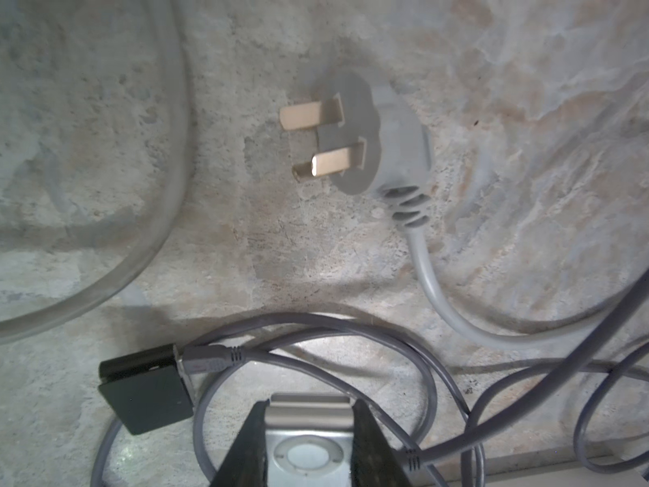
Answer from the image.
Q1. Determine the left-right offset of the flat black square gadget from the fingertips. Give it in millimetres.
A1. left by 67

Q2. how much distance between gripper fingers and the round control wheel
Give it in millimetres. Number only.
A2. 18

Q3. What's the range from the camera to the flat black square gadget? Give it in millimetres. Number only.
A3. 109

